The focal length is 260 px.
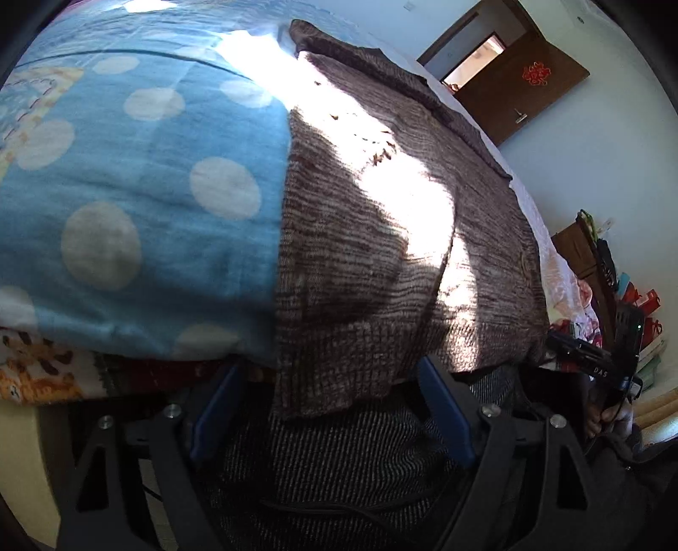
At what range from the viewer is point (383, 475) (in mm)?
115

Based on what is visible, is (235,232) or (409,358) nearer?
(235,232)

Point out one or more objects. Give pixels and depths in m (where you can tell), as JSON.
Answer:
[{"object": "blue polka-dot cover", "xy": [127, 170], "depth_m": 0.064}, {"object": "brown door", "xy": [526, 89]}]

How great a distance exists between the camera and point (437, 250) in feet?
0.486

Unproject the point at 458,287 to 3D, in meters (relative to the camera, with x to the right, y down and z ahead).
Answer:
(0.086, -0.001, 0.160)

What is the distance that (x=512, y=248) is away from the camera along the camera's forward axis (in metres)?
0.248

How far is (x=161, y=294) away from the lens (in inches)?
2.81

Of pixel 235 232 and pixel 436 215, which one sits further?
pixel 436 215

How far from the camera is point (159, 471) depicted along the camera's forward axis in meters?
0.042

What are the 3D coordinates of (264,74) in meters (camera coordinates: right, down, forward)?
(-0.044, -0.141, 0.123)

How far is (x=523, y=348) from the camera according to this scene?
0.733 feet

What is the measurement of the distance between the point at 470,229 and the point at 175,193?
8.16 inches

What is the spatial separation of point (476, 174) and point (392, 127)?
0.150 metres

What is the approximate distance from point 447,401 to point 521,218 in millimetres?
372

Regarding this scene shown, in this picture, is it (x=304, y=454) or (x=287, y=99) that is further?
(x=287, y=99)

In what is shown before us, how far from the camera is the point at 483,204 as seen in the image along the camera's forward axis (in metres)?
0.229

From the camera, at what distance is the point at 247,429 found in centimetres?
9.7

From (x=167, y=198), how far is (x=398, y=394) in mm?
157
